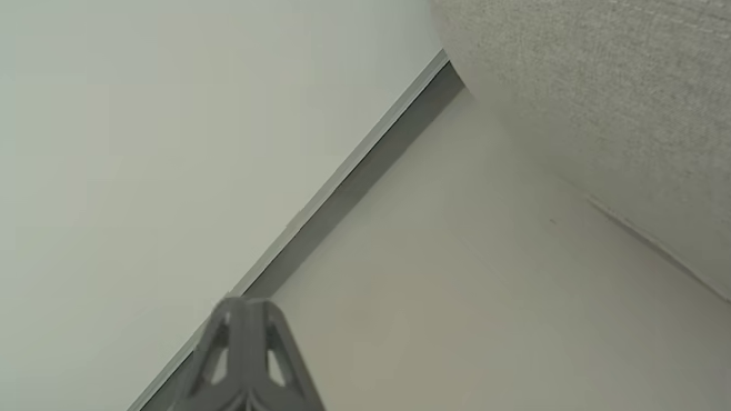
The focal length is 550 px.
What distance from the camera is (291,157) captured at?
736 mm

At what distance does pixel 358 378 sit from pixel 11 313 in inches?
19.44

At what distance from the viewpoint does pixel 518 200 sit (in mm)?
658

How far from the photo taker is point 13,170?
0.593 metres

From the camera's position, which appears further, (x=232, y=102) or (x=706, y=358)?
(x=232, y=102)

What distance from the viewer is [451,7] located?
383mm

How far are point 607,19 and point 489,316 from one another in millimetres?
390

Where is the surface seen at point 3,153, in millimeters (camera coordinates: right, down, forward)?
(-424, -67, 580)

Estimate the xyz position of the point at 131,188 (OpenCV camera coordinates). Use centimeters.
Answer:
(-29.7, -2.5, 66.6)

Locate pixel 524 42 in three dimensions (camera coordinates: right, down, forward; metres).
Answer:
(0.080, -0.084, 0.325)

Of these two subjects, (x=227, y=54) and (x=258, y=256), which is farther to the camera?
(x=258, y=256)

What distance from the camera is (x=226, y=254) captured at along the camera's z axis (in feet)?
2.536

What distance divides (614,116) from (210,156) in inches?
19.98

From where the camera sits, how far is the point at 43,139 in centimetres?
59.3

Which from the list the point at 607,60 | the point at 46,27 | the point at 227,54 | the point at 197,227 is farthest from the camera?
the point at 197,227

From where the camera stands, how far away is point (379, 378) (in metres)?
0.649

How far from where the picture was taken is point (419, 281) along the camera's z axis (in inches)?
27.05

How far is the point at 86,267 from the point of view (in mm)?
691

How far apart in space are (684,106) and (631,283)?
1.075 feet

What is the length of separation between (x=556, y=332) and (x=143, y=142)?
49.4 cm

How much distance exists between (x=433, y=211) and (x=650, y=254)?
0.251 m

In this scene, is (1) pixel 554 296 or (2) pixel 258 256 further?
(2) pixel 258 256

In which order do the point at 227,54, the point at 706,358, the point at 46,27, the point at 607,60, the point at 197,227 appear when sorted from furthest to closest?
the point at 197,227 > the point at 227,54 > the point at 46,27 > the point at 706,358 > the point at 607,60
